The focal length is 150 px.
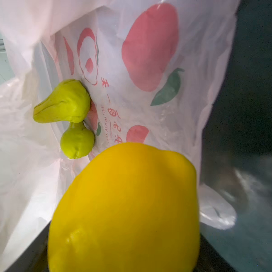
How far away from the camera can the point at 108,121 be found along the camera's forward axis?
208 mm

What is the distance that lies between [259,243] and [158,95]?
0.110m

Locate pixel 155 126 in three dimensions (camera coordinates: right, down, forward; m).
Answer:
(0.017, -0.009, 0.138)

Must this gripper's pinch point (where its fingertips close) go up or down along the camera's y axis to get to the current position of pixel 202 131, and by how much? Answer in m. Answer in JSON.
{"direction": "up", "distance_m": 0.051}

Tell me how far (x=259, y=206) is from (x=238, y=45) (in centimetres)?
8.4

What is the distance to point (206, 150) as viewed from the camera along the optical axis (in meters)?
0.112

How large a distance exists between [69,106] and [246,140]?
0.217 m

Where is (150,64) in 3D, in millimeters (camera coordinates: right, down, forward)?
(10, -50, 114)

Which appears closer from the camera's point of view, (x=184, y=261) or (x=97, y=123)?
(x=184, y=261)

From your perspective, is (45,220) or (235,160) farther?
(45,220)

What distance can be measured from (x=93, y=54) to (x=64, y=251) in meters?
0.166

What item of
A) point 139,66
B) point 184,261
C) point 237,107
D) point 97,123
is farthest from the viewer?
point 97,123

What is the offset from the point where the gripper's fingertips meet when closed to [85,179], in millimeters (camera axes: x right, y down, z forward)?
(-11, -28, -23)

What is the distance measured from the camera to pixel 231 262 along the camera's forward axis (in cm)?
13.0

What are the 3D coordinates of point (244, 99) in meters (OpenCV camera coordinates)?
(0.055, -0.018, 0.085)

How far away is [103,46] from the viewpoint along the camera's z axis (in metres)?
0.141

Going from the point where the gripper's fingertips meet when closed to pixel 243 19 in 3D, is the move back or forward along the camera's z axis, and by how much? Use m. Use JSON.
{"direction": "back", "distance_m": 0.021}

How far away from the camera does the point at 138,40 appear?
0.112 m

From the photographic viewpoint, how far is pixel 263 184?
0.306 feet

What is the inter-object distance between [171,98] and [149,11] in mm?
55

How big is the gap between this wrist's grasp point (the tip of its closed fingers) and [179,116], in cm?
7.9

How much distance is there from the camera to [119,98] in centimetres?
15.9

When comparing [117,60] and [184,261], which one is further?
[117,60]

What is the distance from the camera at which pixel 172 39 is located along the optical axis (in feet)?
0.315

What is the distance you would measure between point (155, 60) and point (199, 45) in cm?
3.1

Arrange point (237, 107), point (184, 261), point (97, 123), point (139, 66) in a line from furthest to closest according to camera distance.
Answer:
point (97, 123), point (139, 66), point (237, 107), point (184, 261)

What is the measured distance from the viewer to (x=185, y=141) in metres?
0.123
